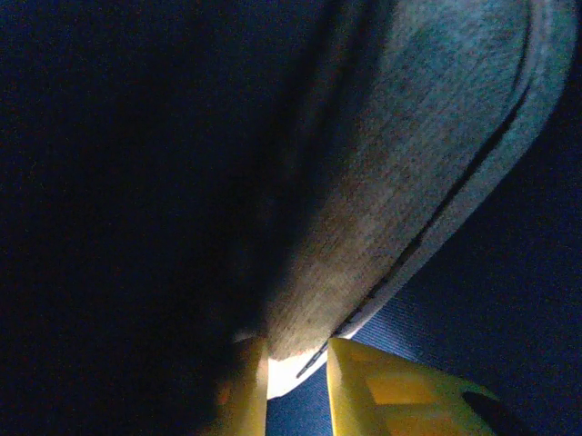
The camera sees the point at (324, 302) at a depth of 0.094 m.
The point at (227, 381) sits 0.069 m from the camera.
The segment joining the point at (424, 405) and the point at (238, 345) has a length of 0.043 m.
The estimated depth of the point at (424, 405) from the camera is 0.058 m.
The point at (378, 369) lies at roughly 0.071 m from the camera.
